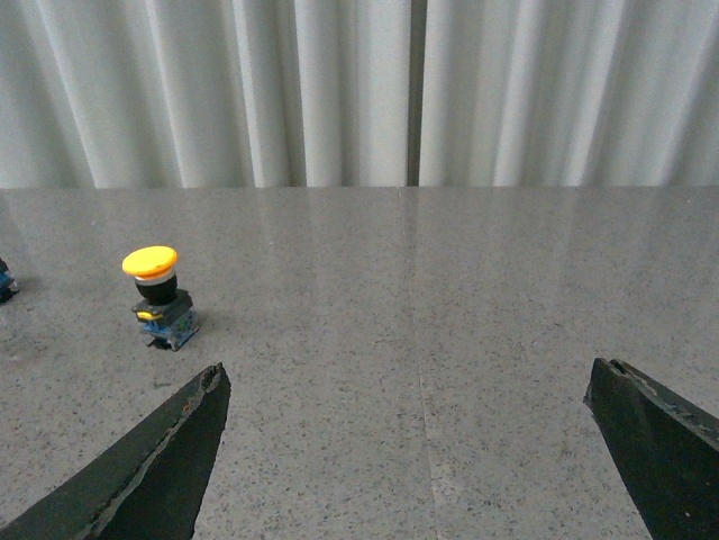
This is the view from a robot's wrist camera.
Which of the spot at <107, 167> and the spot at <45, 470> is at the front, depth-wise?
spot at <45, 470>
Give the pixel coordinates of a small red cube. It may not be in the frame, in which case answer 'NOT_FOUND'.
NOT_FOUND
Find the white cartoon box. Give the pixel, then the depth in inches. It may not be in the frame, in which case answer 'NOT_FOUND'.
NOT_FOUND
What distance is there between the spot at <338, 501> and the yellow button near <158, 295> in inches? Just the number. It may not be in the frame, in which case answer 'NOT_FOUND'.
7.7
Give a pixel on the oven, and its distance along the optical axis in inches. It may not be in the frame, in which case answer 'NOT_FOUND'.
NOT_FOUND
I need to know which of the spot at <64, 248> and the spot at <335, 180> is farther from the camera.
spot at <335, 180>
